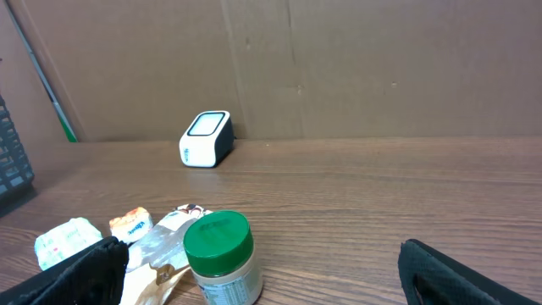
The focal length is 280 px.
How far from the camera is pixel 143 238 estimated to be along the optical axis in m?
0.350

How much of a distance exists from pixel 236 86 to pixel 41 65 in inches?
26.51

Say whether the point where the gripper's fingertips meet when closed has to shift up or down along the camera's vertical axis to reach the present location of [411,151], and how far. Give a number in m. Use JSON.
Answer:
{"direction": "up", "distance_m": 0.035}

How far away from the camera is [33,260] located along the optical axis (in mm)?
401

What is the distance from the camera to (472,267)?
0.920 ft

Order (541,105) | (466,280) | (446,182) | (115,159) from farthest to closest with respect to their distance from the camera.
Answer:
(115,159), (541,105), (446,182), (466,280)

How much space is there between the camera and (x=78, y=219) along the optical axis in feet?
1.338

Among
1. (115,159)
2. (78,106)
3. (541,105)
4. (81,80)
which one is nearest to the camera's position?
(541,105)

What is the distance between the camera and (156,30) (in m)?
0.660

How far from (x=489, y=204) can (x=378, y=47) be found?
1.059 feet

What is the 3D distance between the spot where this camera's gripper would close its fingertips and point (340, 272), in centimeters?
24.3

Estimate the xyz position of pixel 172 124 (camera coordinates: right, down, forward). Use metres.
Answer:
(-0.272, -0.077, 0.774)

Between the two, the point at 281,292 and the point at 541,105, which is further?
the point at 541,105

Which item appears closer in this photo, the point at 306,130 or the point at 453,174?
the point at 453,174

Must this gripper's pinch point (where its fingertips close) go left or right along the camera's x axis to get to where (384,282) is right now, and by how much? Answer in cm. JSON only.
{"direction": "right", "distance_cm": 11.9}

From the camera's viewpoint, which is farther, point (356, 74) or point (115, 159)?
point (115, 159)

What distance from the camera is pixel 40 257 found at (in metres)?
0.364

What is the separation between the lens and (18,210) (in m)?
0.550

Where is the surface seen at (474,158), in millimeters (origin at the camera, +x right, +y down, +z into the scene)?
(349, 13, 461)

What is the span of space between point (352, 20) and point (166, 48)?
0.440 metres

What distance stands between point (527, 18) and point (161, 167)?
28.66 inches

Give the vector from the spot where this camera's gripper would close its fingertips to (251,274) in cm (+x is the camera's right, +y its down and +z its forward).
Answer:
(-1.6, 8.5, 17.2)

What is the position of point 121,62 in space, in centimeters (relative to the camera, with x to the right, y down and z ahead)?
(-39.9, -24.1, 73.9)

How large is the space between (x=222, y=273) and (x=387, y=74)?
47.5cm

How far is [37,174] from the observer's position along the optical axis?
70.8cm

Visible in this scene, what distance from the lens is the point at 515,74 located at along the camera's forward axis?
46.7cm

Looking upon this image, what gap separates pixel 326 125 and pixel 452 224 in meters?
0.337
